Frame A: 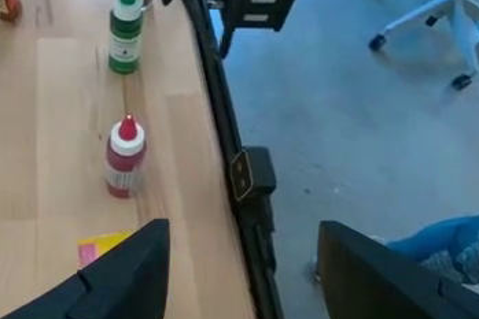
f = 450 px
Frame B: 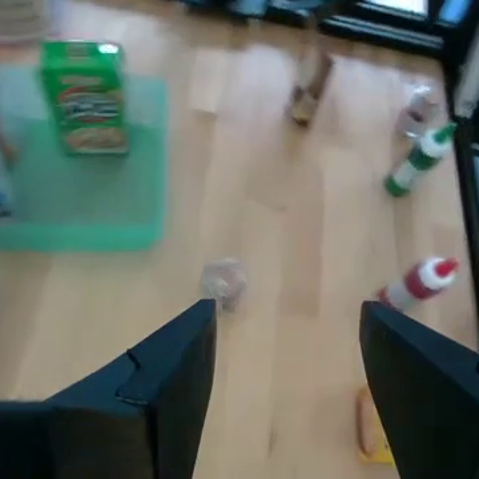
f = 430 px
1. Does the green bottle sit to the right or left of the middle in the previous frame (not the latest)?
Left.
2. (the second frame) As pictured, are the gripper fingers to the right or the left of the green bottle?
Left.
